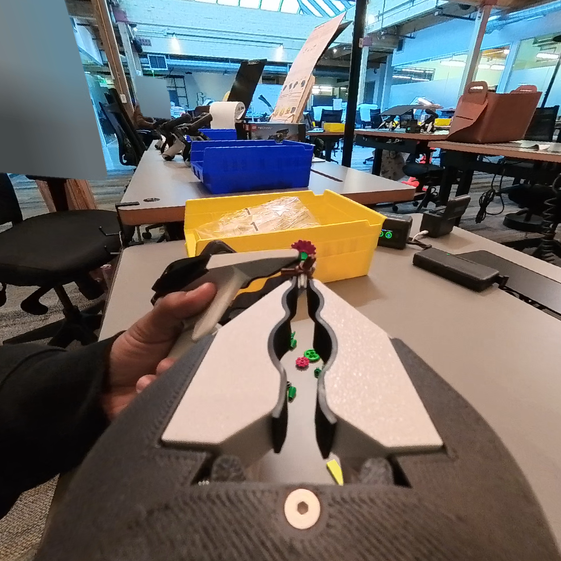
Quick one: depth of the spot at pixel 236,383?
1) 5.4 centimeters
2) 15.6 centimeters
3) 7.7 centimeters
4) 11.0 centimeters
3)
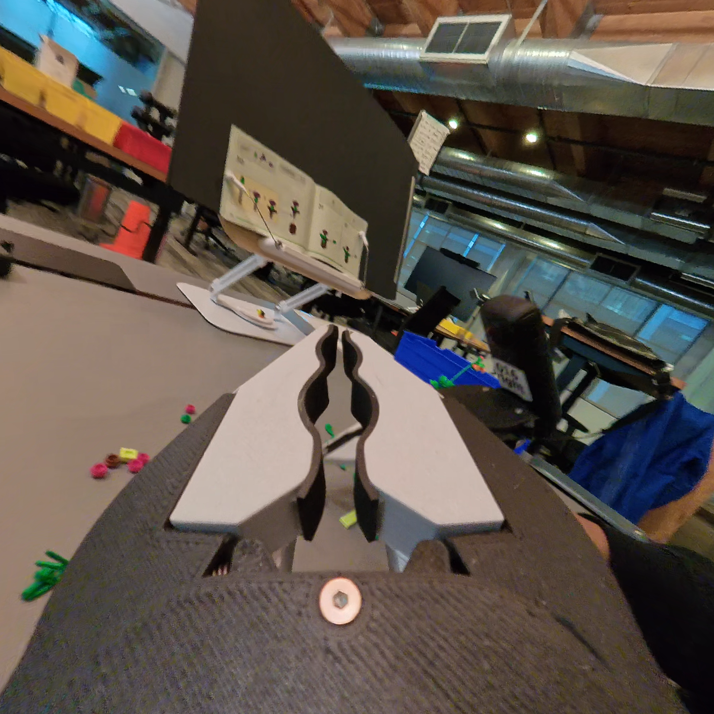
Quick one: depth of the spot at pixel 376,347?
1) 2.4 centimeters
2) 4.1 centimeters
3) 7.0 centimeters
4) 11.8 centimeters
4)
